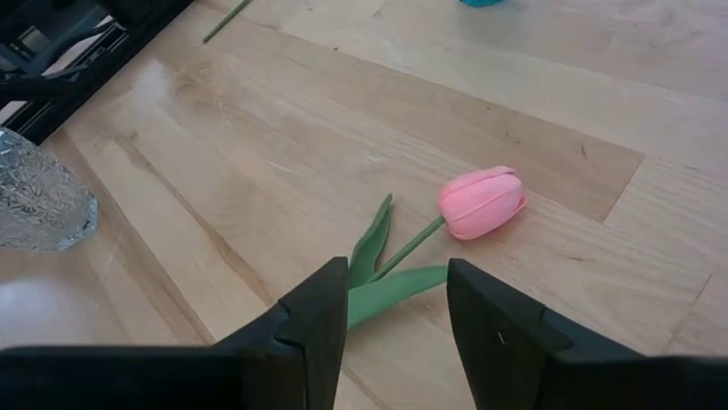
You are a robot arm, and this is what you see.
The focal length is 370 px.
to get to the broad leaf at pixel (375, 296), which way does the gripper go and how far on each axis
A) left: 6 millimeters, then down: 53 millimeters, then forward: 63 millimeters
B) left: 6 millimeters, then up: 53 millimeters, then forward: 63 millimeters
A)
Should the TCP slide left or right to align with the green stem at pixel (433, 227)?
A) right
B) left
A)
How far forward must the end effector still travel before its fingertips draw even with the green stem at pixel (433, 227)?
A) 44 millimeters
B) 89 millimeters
B)
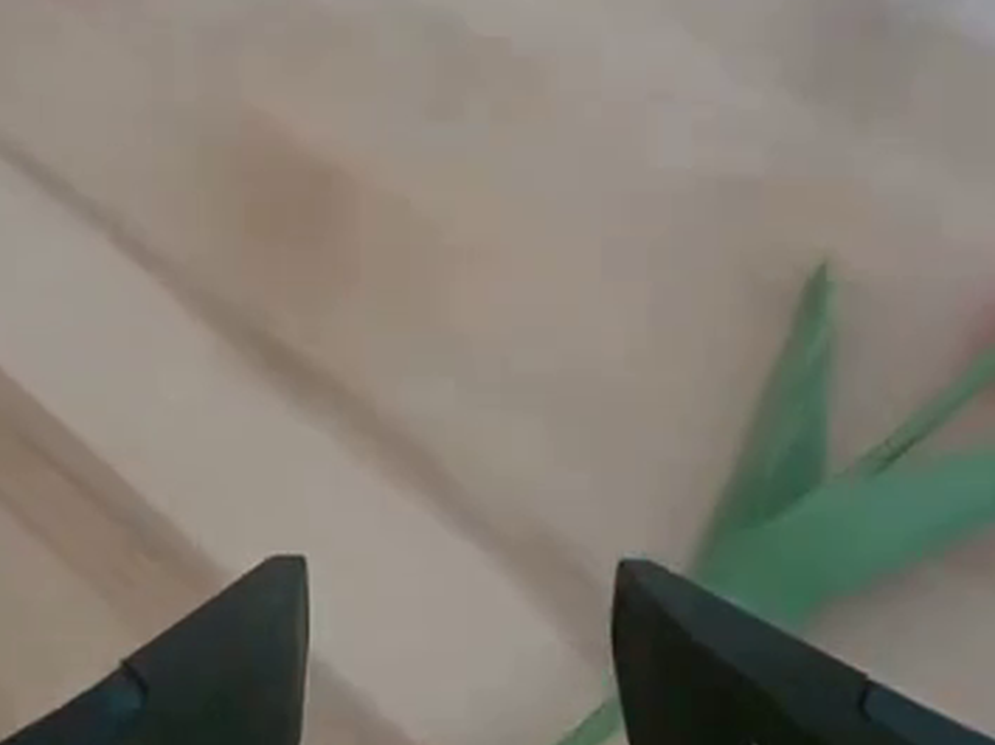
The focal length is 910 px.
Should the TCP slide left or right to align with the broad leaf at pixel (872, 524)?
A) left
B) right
B)
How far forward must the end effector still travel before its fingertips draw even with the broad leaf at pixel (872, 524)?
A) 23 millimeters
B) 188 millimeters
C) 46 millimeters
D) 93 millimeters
C)
